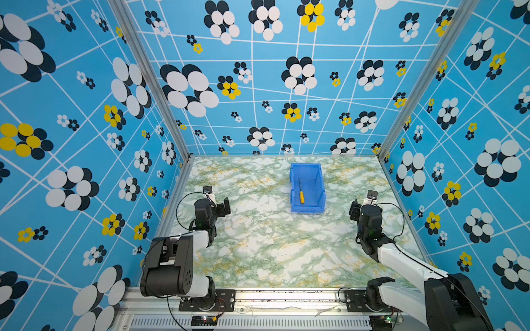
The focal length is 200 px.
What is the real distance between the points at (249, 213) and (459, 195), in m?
0.841
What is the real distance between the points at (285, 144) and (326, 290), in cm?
77.0
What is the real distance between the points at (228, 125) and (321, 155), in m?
0.583
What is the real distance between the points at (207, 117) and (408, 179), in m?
1.085
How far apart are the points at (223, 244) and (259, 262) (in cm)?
17.6
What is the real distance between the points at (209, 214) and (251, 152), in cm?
59.0
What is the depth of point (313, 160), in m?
1.208
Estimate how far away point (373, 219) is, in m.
0.646
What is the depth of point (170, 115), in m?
1.032
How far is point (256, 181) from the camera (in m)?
1.109
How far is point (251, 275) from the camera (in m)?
0.811
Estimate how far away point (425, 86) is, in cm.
89.1
